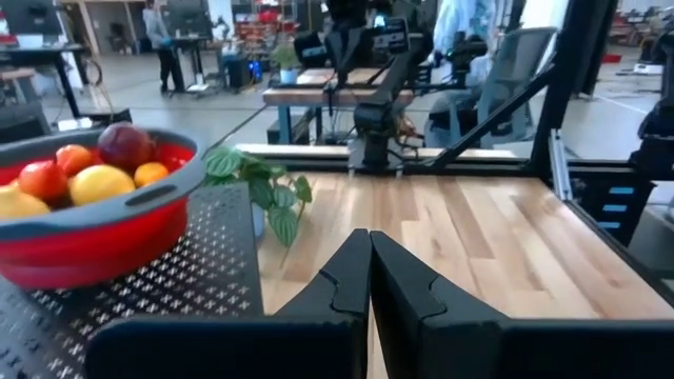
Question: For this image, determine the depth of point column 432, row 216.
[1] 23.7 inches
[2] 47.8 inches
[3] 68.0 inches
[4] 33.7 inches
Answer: [1]

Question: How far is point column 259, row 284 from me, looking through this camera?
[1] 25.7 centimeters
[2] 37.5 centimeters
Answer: [1]

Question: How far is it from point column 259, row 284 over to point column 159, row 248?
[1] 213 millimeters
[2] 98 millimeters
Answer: [2]

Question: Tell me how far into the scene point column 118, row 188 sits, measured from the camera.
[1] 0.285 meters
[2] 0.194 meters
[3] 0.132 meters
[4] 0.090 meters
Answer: [1]

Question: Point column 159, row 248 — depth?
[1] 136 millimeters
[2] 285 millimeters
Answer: [2]

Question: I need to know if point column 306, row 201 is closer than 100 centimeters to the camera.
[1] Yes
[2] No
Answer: [1]

